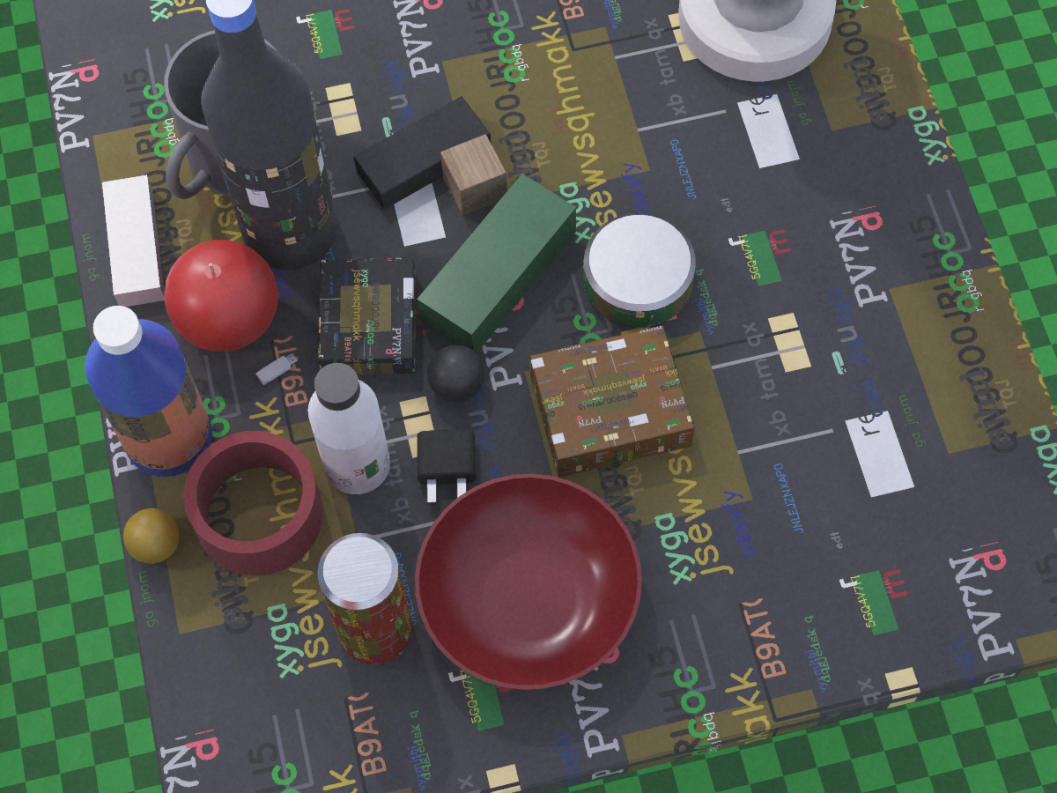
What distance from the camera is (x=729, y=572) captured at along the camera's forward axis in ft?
4.582

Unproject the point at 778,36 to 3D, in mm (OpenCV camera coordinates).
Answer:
(200, -288, 1545)

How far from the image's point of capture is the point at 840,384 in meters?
1.456

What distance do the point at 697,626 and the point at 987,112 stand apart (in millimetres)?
1107

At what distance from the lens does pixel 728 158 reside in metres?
1.540

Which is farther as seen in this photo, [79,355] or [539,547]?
[79,355]

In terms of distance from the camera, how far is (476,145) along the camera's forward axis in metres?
1.503

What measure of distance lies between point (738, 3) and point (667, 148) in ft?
0.415

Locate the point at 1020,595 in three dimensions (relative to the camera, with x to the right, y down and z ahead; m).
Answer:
(0.353, 0.143, 1.386)

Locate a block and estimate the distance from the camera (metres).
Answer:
(133, 241), 1.493 metres

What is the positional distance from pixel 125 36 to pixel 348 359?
1.215ft

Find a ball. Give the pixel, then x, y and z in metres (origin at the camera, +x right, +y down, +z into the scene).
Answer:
(455, 374), at (-0.054, -0.017, 1.421)

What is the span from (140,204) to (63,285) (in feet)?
2.401

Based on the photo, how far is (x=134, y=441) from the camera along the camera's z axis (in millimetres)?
1378

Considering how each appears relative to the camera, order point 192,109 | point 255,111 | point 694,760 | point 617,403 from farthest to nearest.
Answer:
1. point 694,760
2. point 192,109
3. point 617,403
4. point 255,111

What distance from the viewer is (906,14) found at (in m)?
2.334

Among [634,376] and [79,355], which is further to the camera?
[79,355]

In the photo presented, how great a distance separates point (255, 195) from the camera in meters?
1.402

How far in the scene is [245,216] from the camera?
144.3 cm
